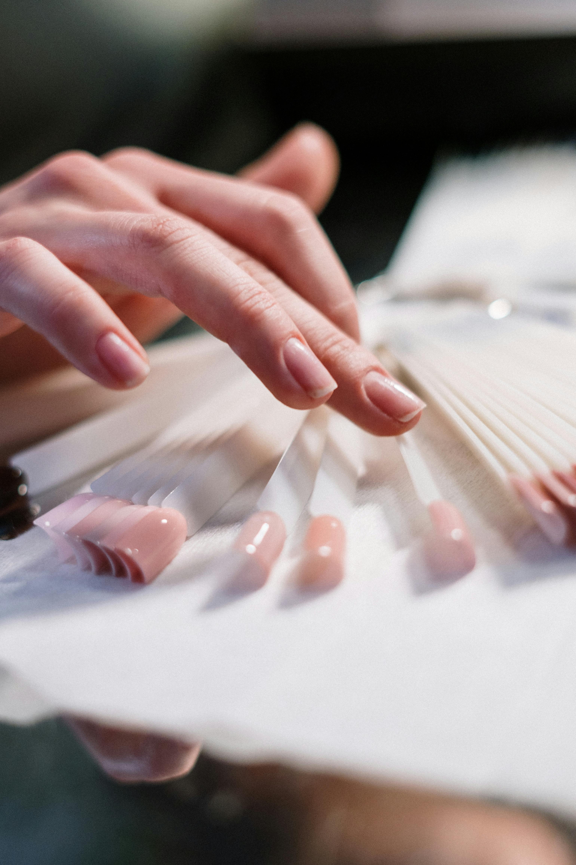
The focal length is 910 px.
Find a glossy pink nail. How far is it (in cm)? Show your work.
Location: (258, 548)
Edge pixels: (245, 589), (270, 510)
Apparent size = sqrt((270 - 245)**2 + (589 - 510)**2) = 83 px
Actual size ~ 1.8 cm
Distance from the camera = focal length * actual size / apparent size = 910 * 1.8 / 83 = 19.7 cm
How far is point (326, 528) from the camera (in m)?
0.204
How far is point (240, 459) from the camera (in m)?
0.240
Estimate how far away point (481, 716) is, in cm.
16.3
